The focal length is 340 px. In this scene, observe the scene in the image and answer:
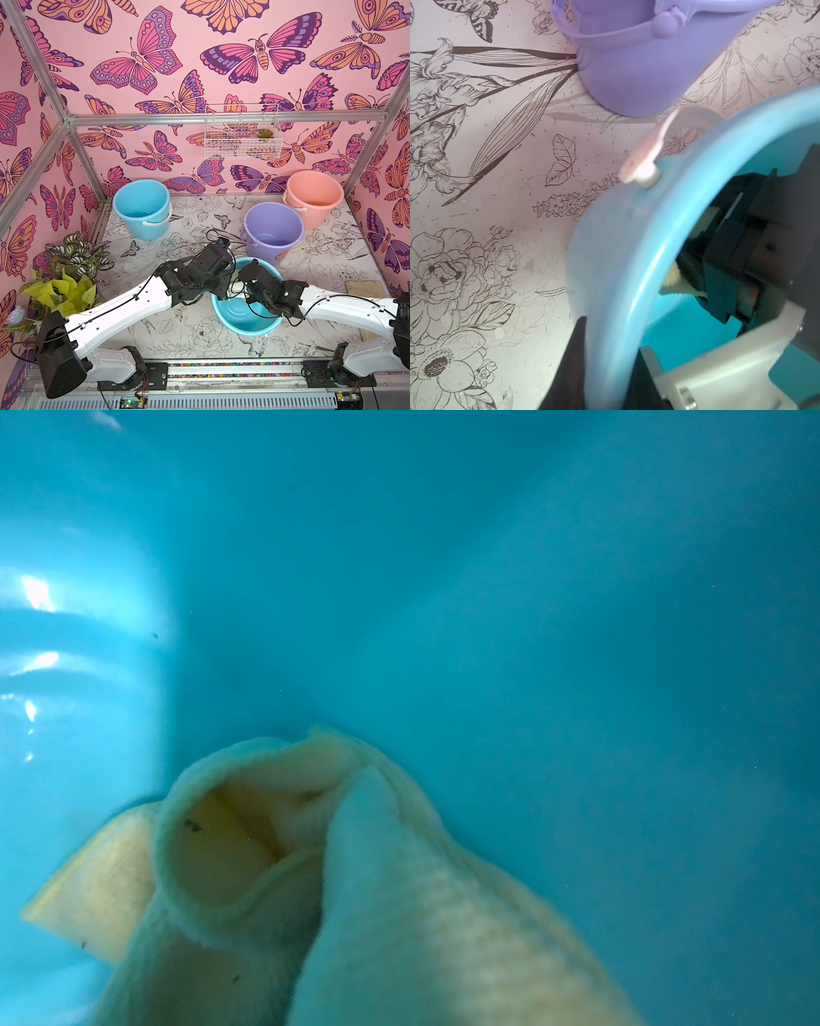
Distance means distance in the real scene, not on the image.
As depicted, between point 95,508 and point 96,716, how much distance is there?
1.74 inches

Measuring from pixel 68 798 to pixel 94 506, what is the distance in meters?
0.069

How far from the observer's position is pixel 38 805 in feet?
0.261

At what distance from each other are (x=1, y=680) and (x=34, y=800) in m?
0.033

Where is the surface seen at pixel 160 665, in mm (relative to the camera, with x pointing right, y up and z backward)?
(-60, 12, -76)

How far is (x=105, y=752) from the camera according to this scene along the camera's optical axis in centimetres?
7.8

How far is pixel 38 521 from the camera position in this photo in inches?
2.10

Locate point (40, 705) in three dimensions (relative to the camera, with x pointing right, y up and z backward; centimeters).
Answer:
(-8.4, 0.3, -6.9)

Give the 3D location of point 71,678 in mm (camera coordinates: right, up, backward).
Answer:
(-76, 8, -69)

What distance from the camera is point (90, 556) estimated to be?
0.060 metres

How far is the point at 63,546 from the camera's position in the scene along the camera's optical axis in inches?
2.26

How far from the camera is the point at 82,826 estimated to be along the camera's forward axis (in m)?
0.084

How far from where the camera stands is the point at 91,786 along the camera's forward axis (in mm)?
81

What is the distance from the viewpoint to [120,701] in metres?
0.076

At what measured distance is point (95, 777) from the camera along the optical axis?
8.0 cm
